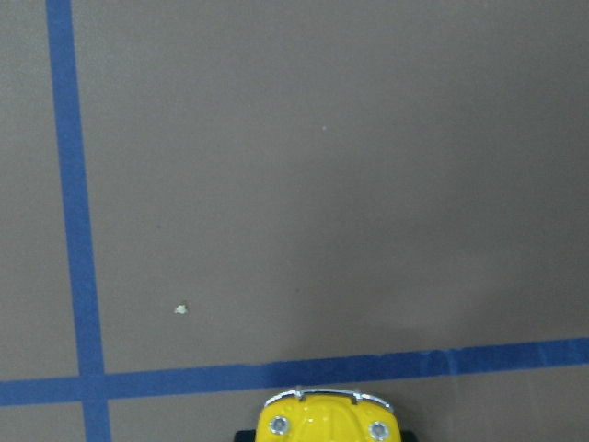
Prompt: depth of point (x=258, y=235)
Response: 16.8 cm

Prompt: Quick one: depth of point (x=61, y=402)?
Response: 17.1 cm

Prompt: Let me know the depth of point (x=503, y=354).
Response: 16.3 cm

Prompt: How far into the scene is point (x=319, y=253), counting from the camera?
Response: 16.7 cm

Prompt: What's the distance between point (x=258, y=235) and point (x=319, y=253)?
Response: 2.5 cm

